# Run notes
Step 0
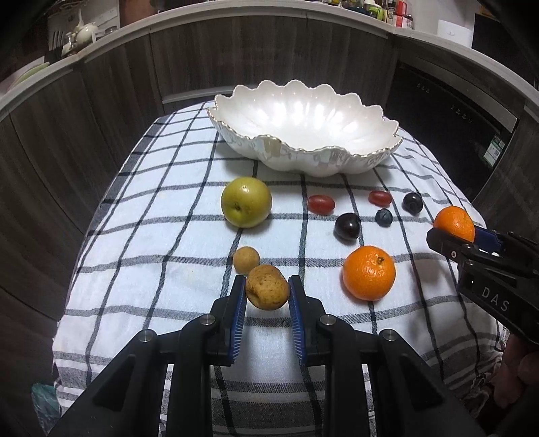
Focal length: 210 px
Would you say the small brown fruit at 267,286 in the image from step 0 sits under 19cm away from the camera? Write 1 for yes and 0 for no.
1
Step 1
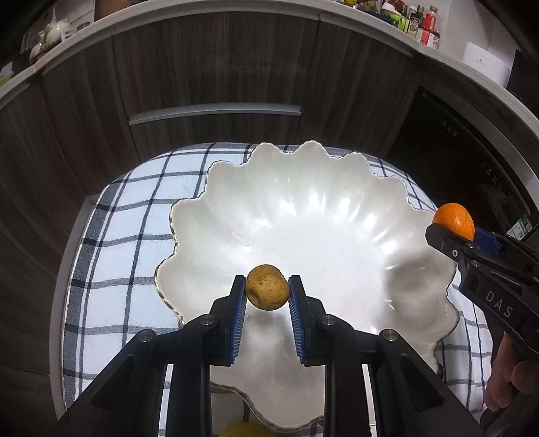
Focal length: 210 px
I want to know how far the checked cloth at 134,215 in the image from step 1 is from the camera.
22.6cm.
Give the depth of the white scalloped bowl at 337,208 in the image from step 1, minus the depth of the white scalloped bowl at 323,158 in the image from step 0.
6.6cm.
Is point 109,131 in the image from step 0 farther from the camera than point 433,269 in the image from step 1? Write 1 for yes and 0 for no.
1
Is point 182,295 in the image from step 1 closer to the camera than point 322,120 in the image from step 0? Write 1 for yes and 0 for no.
1
